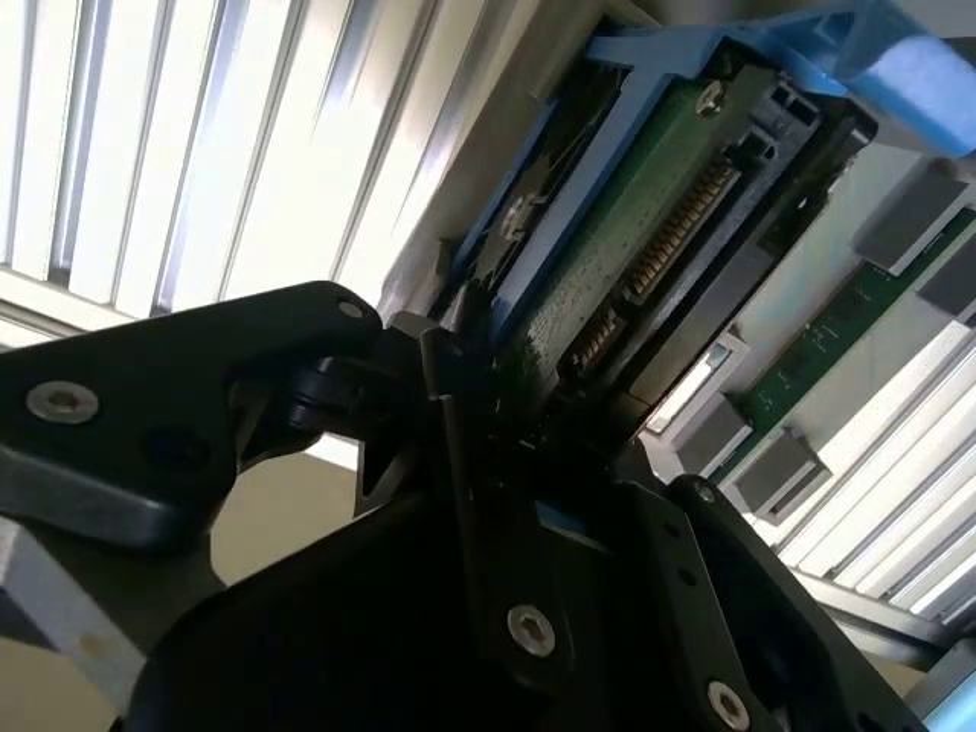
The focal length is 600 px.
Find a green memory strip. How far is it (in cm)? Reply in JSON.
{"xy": [870, 290], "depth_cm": 22.9}
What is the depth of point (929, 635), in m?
0.35
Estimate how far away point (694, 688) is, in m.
0.07
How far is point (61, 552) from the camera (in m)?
0.06
